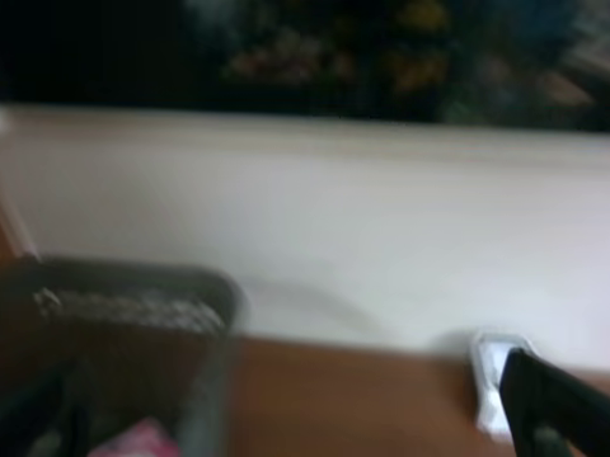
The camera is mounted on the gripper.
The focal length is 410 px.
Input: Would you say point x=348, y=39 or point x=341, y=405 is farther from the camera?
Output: Point x=341, y=405.
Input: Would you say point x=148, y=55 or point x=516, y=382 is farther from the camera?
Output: Point x=148, y=55.
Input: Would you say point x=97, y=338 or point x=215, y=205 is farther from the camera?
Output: Point x=215, y=205.
